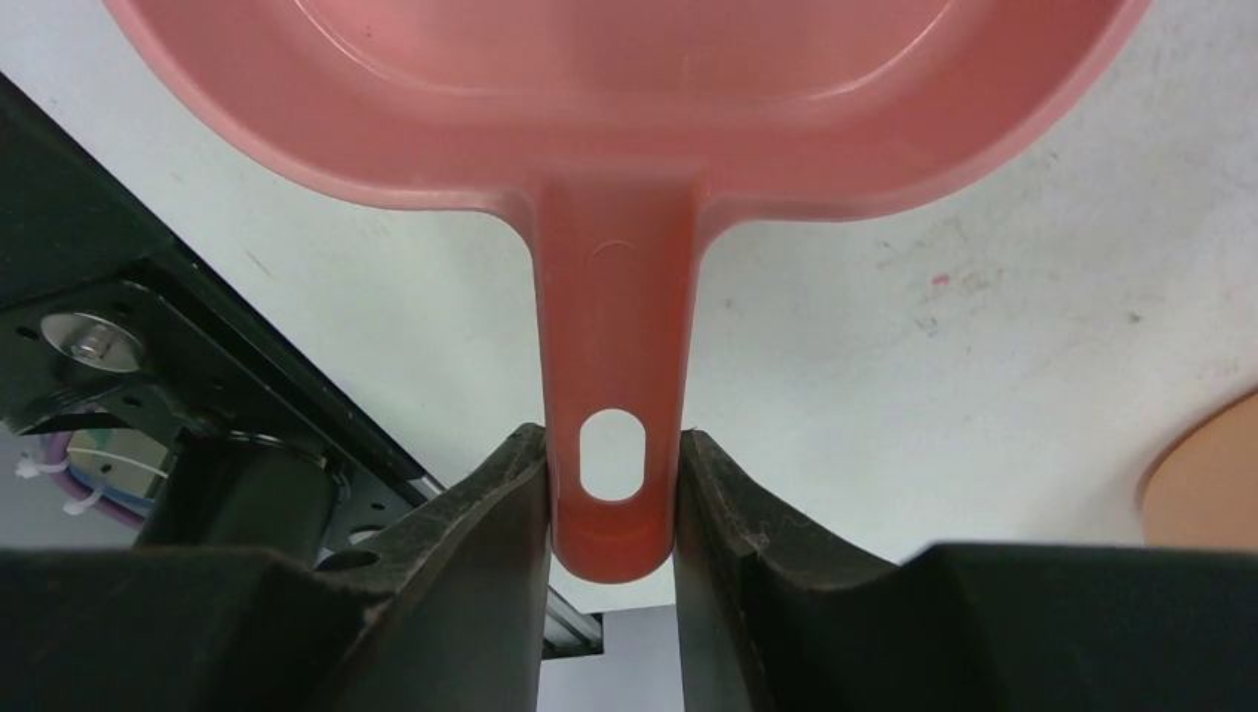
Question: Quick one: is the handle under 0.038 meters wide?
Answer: Yes

